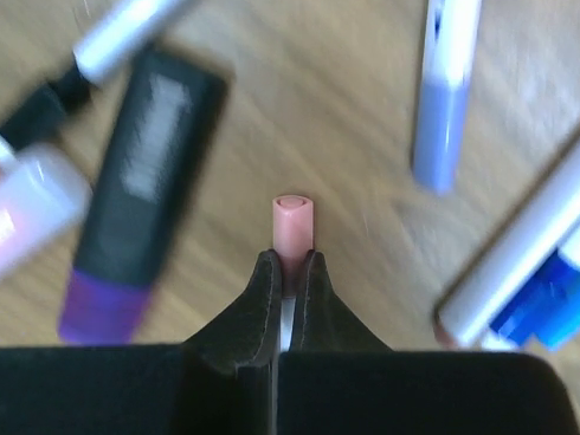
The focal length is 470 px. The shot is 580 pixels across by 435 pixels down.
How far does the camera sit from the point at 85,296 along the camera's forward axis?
15.3cm

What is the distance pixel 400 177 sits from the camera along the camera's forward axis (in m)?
0.14

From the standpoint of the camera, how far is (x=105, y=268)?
0.481 feet

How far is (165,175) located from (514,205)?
10.4cm

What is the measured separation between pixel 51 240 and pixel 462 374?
0.16 meters

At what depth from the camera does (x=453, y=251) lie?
148mm

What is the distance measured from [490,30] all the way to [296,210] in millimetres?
71

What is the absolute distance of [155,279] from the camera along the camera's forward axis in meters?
0.15

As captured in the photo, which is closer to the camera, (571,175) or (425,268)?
(571,175)

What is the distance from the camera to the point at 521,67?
119mm

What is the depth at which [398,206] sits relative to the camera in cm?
14.2

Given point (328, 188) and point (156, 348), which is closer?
point (156, 348)

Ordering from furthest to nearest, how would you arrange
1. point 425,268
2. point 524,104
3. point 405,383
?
point 425,268 > point 524,104 > point 405,383

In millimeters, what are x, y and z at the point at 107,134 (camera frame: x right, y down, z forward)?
(-55, -25, 142)

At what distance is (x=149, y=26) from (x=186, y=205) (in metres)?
0.06

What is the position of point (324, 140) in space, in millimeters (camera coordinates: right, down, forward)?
(10, -23, 135)

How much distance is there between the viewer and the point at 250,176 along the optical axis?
5.65 inches

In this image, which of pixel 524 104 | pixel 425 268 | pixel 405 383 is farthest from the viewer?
pixel 425 268

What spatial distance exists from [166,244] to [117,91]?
4.7 centimetres

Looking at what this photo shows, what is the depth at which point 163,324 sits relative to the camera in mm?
175

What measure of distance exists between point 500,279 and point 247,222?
0.264 ft

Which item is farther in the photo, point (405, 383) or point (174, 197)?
point (174, 197)

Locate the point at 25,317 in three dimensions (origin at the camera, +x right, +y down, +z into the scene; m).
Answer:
(-0.100, 0.038, 0.182)
